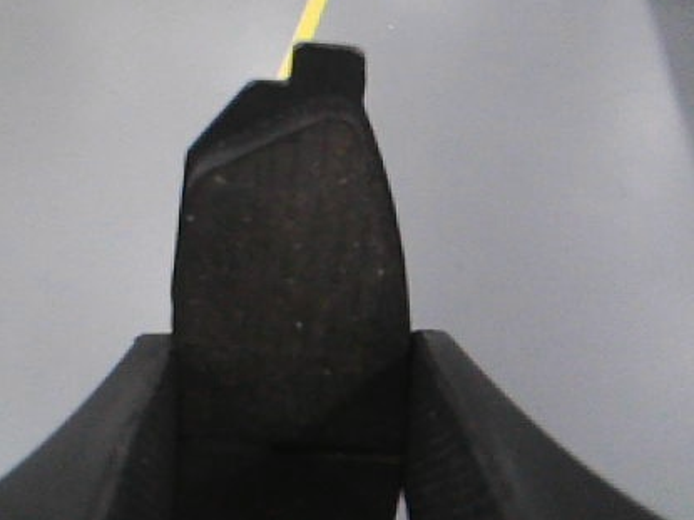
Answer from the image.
distance camera to pixel [164, 37]	8 feet
pixel [19, 412] distance from viewpoint	4 feet
pixel [581, 89] camera depth	7 feet
distance camera to pixel [509, 141]	6 feet
d(pixel [435, 452], pixel [19, 412])	5 feet
pixel [146, 77] z-depth	7 feet
straight-line distance pixel [164, 37] to pixel [581, 89]	4 feet
